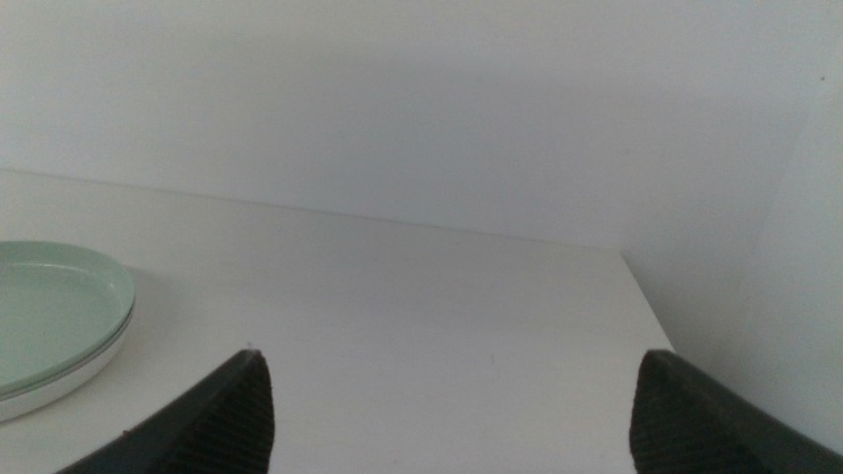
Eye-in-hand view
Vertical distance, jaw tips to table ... 7.5 inches.
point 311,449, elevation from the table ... 0.0 inches.
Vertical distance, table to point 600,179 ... 3.1 inches.
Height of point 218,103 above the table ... 3.7 inches.
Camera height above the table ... 10.6 inches.
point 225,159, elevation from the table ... 1.4 inches.
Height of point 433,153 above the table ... 3.1 inches.
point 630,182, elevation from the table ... 3.2 inches.
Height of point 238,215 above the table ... 0.0 inches.
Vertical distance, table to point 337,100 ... 4.6 inches.
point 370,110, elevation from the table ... 4.4 inches.
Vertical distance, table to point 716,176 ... 4.1 inches.
